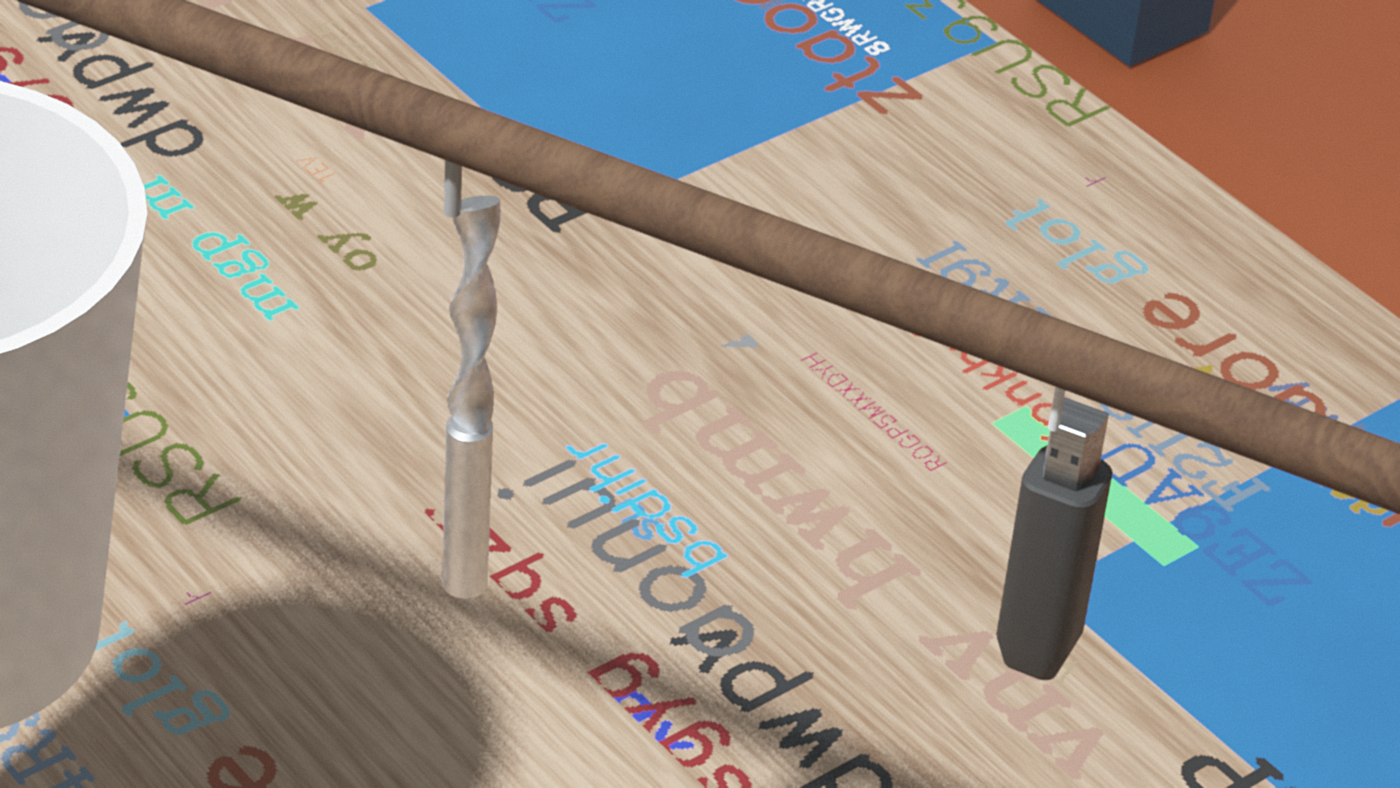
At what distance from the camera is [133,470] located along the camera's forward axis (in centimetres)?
84.2

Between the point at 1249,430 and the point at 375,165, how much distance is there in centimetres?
42.0

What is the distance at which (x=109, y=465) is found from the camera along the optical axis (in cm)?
65.2

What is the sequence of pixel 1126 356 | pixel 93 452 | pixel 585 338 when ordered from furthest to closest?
pixel 585 338 → pixel 93 452 → pixel 1126 356

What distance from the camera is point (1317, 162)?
218.4cm

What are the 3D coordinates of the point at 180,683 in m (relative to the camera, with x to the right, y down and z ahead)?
(-0.113, 0.063, 0.791)

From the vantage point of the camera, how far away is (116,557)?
819 millimetres

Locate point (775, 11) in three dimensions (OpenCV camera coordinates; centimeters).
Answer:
(2.1, -10.5, 99.7)

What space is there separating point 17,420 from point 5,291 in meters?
0.068

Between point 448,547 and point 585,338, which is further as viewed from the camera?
point 585,338

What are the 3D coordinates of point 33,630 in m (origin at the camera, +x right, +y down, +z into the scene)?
(-0.120, 0.043, 0.659)

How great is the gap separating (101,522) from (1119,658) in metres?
0.257

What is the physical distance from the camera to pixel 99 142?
2.116ft

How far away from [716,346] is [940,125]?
0.112 meters

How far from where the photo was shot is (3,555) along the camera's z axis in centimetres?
63.8

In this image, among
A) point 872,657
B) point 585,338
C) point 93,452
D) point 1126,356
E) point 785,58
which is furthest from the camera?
point 785,58

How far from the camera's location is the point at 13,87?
0.655 m

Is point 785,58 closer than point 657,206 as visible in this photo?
No

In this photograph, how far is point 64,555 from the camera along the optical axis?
0.651 metres

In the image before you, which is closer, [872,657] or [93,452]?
[93,452]

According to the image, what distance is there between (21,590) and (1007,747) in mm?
240

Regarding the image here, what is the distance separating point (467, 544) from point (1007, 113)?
0.348 m

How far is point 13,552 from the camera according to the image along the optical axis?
63.9 cm
